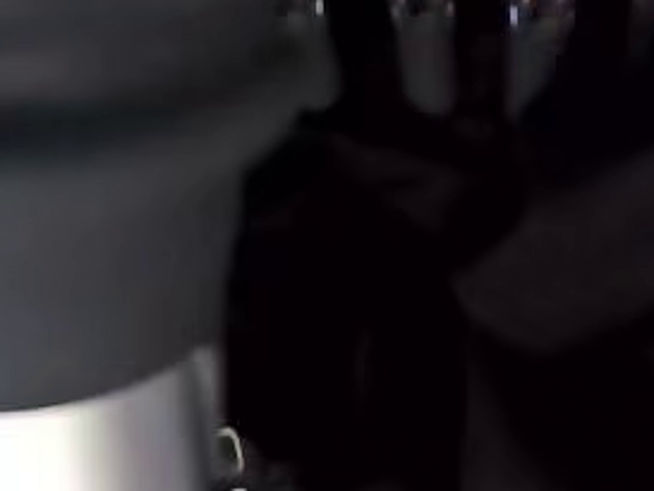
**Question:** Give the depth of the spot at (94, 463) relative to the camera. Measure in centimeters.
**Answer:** ~7.6 cm

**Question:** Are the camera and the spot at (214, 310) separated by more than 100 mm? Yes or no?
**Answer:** no

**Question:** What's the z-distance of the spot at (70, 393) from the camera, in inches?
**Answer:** ~2.8 in

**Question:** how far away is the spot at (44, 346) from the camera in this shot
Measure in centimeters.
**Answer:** ~6.9 cm

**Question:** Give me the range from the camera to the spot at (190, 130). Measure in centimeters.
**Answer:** ~6.3 cm

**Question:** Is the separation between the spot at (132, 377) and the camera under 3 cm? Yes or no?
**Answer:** no

